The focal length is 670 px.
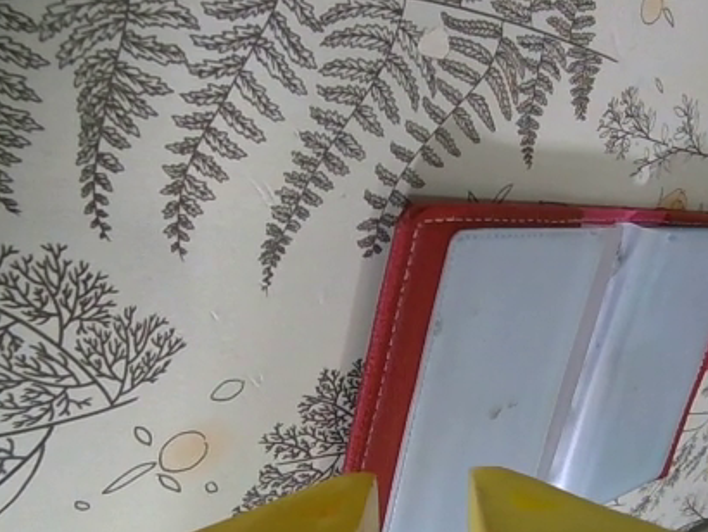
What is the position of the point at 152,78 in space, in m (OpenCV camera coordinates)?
(-0.029, -0.027, 0.100)

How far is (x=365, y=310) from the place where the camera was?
14.0 cm

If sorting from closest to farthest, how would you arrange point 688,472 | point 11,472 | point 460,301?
point 11,472, point 460,301, point 688,472

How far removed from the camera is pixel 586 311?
0.174 meters

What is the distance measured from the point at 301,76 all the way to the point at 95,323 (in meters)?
0.052

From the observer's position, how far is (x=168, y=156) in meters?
0.106

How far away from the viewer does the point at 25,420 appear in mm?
109

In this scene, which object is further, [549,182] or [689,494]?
[689,494]

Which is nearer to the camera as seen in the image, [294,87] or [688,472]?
[294,87]

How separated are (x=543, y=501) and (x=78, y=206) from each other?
0.076 meters

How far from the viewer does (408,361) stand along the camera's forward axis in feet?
0.467

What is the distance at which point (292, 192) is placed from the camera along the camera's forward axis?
120mm

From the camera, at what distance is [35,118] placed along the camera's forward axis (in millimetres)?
94

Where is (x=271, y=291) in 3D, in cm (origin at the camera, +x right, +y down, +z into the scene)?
(-1.5, 0.5, 12.6)

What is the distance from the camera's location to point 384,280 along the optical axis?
134mm

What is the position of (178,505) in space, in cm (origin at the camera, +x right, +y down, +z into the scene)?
(-3.3, 4.6, 13.2)

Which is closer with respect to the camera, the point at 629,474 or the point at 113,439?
the point at 113,439

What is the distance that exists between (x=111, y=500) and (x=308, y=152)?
0.232 ft

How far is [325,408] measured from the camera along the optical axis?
14.5 centimetres

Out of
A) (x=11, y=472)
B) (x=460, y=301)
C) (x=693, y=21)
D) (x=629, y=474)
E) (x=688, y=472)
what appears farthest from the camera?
(x=688, y=472)

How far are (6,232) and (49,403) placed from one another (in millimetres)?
29

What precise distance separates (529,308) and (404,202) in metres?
0.045

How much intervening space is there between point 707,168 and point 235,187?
0.507 feet
